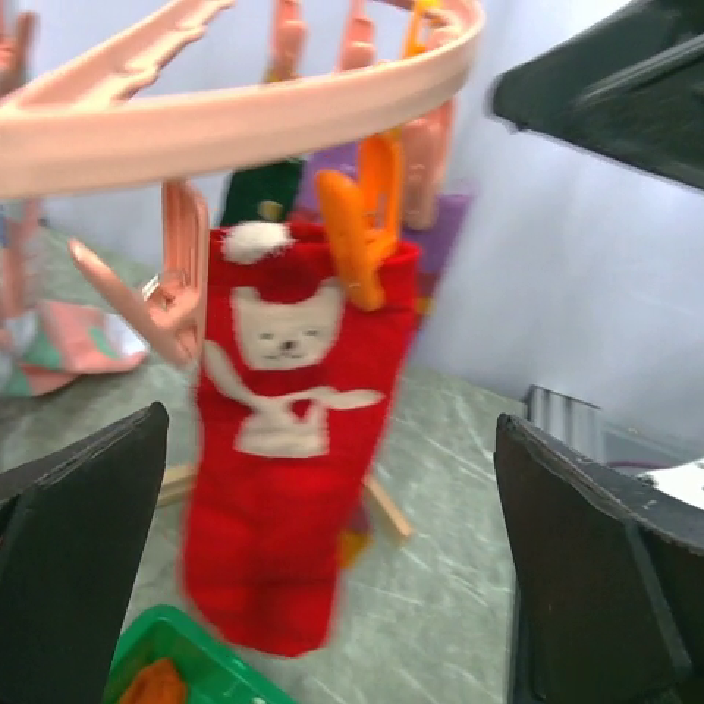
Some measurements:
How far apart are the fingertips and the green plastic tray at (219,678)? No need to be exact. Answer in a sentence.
The straight-line distance between the gripper tips and the green plastic tray at (219,678) is 0.32 m.

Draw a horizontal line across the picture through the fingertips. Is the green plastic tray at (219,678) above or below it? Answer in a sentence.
In the picture, the green plastic tray at (219,678) is below the fingertips.

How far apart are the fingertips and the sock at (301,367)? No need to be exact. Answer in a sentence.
The straight-line distance between the gripper tips and the sock at (301,367) is 0.07 m.

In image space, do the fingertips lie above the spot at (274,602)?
Yes.

